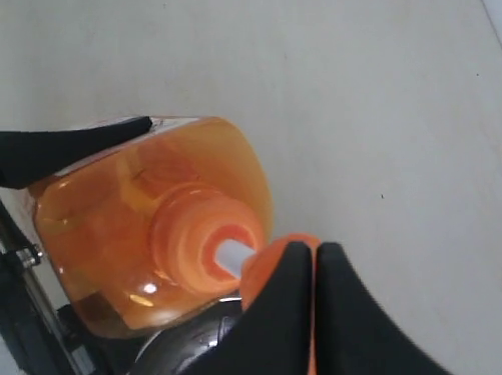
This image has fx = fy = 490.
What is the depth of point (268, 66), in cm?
44.4
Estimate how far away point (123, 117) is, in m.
0.398
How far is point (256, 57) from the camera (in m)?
0.444
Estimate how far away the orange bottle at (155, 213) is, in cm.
20.0
